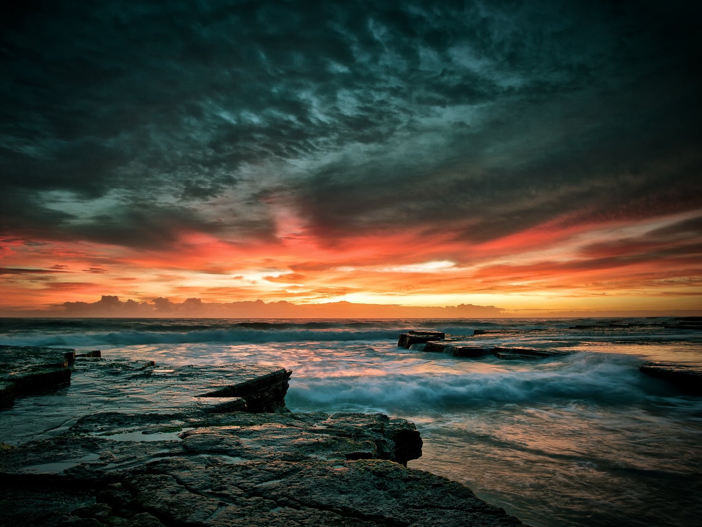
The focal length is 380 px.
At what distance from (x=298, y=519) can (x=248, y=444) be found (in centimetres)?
118

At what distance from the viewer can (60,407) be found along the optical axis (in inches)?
178

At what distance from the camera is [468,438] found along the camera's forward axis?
6.15 meters

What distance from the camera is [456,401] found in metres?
8.99

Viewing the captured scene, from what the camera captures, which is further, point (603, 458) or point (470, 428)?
point (470, 428)

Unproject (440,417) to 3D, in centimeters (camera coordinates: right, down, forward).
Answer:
(186, 317, 771)

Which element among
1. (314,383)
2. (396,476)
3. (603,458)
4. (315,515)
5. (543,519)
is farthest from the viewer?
(314,383)

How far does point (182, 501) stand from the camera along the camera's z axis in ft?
6.62

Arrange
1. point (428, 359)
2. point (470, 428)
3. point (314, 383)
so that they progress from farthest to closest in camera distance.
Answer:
point (428, 359) → point (314, 383) → point (470, 428)

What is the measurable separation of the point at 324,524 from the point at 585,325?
4797cm

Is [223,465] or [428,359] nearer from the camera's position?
[223,465]

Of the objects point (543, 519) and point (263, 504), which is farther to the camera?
point (543, 519)

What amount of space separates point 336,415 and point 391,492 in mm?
2007

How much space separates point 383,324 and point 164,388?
5365 centimetres

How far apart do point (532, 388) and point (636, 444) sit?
4335mm

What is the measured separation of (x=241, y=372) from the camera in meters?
6.42

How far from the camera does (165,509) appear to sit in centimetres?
195

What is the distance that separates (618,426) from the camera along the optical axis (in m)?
6.56

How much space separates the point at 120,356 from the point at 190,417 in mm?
15197

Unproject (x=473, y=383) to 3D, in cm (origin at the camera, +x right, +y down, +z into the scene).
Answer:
(336, 329, 1015)

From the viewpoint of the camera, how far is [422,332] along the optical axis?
26.7 metres

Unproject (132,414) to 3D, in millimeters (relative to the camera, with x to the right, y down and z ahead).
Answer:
(-2053, 1446, 3775)

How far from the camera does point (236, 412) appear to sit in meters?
4.13
